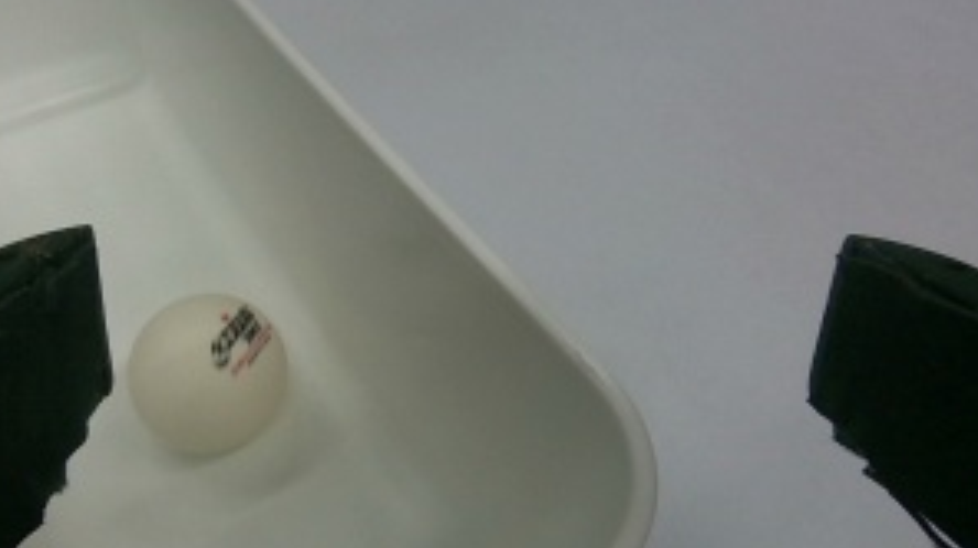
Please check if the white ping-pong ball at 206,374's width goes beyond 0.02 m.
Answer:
Yes
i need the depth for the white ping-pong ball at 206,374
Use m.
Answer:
It's about 0.171 m away.
